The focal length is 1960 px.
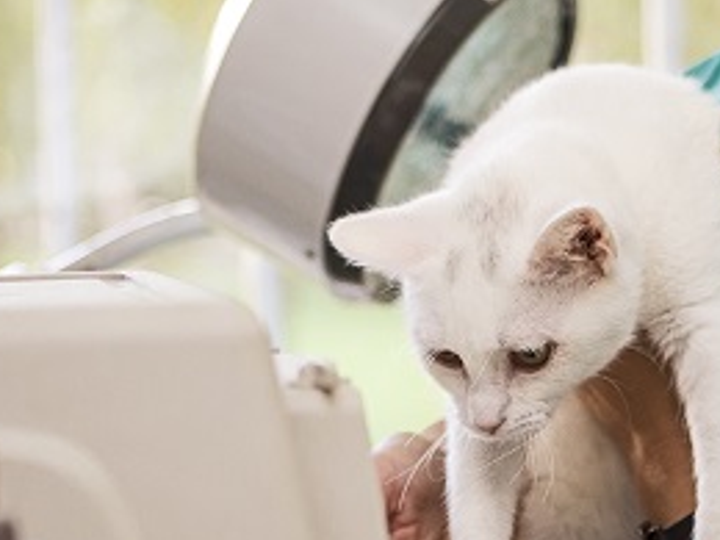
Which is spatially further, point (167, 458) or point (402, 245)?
point (402, 245)

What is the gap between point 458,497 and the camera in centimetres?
113

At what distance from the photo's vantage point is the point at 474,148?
1.27 m

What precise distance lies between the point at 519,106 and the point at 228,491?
0.72 meters

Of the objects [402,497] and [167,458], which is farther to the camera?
[402,497]

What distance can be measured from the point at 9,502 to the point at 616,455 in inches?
26.8

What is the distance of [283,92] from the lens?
1.14m

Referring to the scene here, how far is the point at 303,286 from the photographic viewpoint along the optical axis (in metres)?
2.11

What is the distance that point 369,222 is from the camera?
3.65 feet

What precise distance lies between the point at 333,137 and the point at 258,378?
0.52 m

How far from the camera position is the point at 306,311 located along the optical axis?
87.8 inches

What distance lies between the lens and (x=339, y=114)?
1138mm

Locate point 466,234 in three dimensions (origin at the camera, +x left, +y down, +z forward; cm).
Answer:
(-6, -2, 117)

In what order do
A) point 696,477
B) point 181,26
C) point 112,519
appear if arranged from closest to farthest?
point 112,519, point 696,477, point 181,26

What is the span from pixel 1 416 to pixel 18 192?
151 cm

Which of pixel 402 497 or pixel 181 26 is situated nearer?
pixel 402 497

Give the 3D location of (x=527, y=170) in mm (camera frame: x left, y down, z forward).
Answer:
(-101, -60, 1190)

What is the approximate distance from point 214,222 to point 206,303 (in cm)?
58

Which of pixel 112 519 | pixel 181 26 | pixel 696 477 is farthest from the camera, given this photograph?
pixel 181 26

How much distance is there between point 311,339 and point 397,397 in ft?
0.49

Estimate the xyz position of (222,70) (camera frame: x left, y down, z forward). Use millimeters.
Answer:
(77, -114, 1149)

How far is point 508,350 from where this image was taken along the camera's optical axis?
1150mm

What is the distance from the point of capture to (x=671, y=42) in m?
1.70
